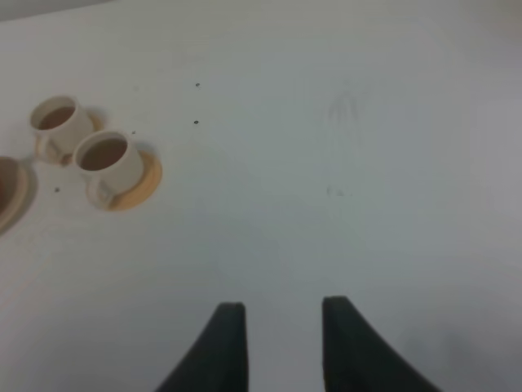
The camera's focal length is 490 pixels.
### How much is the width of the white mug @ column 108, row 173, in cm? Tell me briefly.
About 5.5 centimeters, judging by the image.

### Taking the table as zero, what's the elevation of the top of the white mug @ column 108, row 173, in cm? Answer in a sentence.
Its top is 5.3 centimeters up.

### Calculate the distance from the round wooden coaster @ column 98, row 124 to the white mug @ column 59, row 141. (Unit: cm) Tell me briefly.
approx 6.4 centimeters

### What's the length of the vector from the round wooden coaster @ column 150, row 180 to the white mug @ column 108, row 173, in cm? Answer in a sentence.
It's about 5.1 centimeters.

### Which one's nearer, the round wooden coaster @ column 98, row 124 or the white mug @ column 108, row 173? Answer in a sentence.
The white mug is closest.

